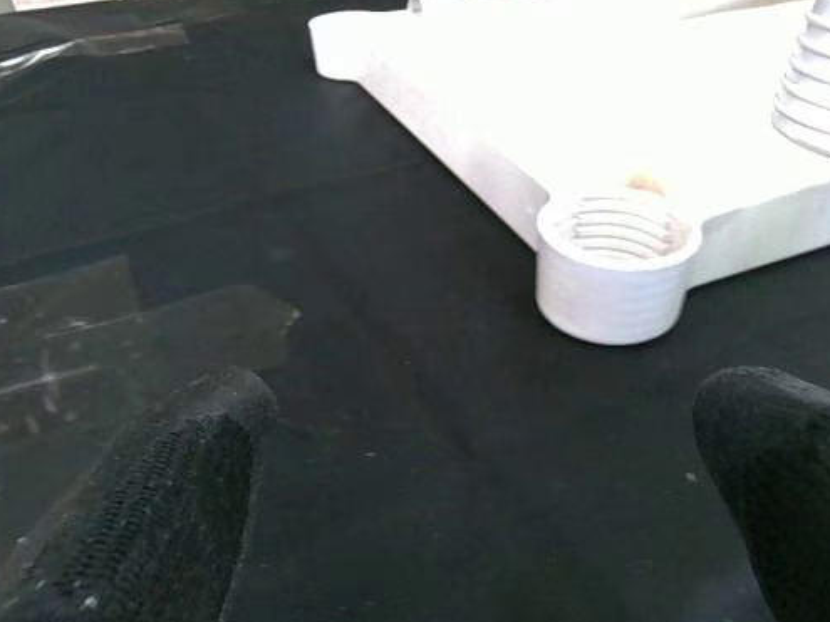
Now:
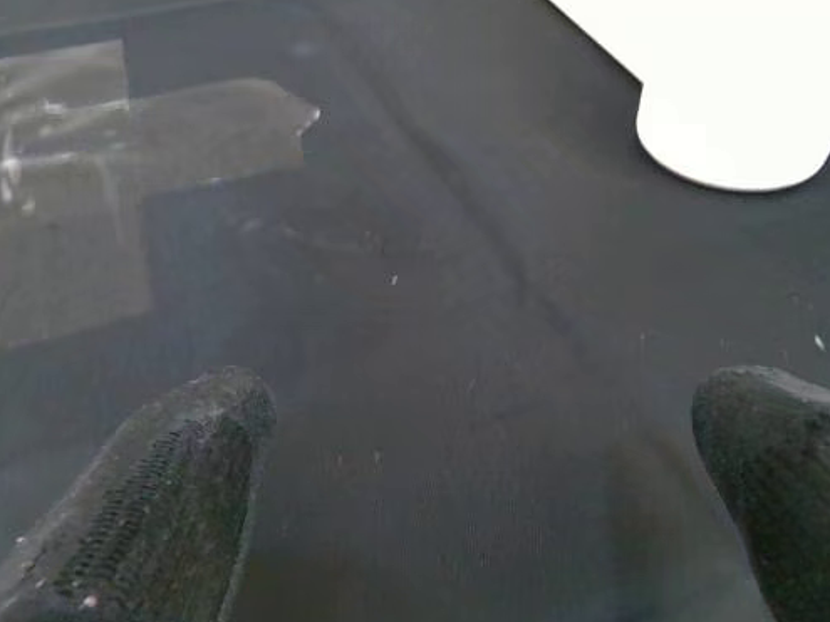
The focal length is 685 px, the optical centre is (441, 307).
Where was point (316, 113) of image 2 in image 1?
[295, 312]
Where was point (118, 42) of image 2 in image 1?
[125, 258]
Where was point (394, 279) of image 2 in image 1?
[370, 454]
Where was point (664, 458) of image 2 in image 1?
[582, 581]
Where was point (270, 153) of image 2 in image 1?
[262, 352]
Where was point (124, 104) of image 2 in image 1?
[137, 316]
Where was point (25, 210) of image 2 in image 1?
[68, 420]
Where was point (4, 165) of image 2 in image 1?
[44, 380]
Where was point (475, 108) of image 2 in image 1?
[421, 297]
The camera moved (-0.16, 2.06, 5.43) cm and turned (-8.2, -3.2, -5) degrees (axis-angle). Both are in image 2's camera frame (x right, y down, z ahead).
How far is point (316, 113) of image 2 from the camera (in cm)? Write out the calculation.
Match in image 1: (295, 312)
Lens distortion: small
Corrected for the turn = (295, 312) rotated by (8.2, 3.2, 5) degrees = (338, 203)
Shift in y = 203 - 113 = 90 px
Pixels from centre = 203 - 307 = -104 px
Depth = (focal length * move down - pixels from centre * move ahead) / shift = (685 * 2.06 - (-104) * 5.43) / 90 = (1411.1 - (-564.72)) / 90 = 1975.82 / 90 = 22.0 cm
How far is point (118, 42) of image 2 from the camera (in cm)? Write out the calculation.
Match in image 1: (125, 258)
Lens distortion: small
Corrected for the turn = (125, 258) rotated by (8.2, 3.2, 5) degrees = (173, 134)
Shift in y = 134 - 42 = 92 px
Pixels from centre = 134 - 307 = -173 px
Depth = (focal length * move down - pixels from centre * move ahead) / shift = (685 * 2.06 - (-173) * 5.43) / 92 = (1411.1 - (-939.39)) / 92 = 2350.49 / 92 = 25.5 cm
